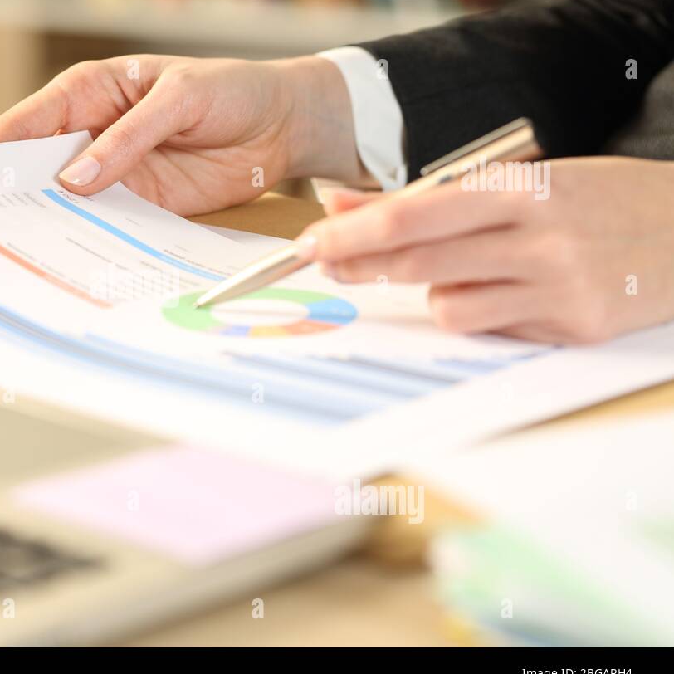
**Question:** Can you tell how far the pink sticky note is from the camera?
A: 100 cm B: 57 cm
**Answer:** B

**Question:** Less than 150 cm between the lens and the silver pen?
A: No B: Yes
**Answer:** B

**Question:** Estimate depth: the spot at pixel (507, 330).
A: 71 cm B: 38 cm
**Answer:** A

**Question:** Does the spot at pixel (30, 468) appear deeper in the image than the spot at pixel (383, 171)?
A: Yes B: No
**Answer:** B

